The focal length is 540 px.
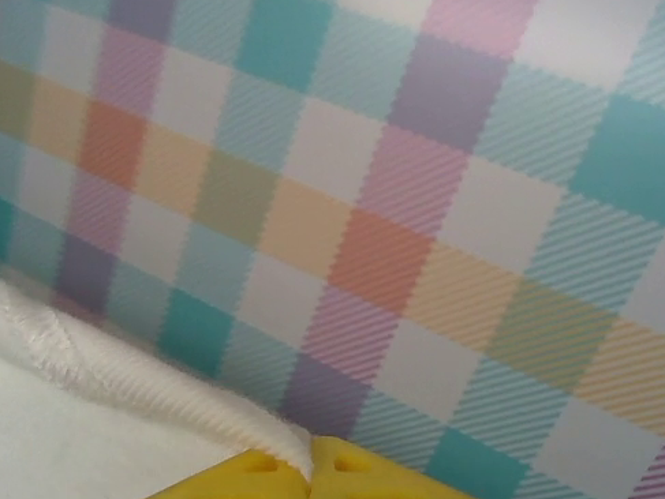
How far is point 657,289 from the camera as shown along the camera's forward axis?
1.577 feet

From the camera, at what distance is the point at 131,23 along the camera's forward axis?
0.594m

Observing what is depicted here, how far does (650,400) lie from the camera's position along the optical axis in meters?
0.497

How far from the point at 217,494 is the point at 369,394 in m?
0.529

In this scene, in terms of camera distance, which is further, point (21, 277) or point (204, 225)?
point (21, 277)

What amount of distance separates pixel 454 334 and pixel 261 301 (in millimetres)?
212

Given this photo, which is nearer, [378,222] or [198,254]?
[378,222]

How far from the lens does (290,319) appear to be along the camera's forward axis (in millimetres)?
595

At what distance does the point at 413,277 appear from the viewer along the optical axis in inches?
21.43

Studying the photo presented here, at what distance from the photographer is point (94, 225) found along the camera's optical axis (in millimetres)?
657

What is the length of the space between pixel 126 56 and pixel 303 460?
62.5 centimetres

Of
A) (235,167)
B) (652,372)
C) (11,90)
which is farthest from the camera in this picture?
(11,90)

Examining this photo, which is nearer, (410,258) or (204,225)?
(410,258)

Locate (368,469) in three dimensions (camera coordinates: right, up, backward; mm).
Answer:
(5, -32, -78)

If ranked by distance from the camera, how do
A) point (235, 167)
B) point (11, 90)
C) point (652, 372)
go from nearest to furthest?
point (652, 372)
point (235, 167)
point (11, 90)

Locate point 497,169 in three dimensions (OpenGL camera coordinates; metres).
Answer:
(0.151, 0.073, -0.504)

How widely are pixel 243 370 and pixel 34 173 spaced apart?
1.227ft

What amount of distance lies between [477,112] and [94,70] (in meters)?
0.436

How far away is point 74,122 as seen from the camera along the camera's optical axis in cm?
64.0

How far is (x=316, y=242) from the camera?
1.870 feet

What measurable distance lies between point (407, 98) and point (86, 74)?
38.4cm

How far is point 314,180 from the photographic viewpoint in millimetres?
559

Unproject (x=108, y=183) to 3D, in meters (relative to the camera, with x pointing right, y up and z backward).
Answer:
(-0.273, 0.081, -0.640)
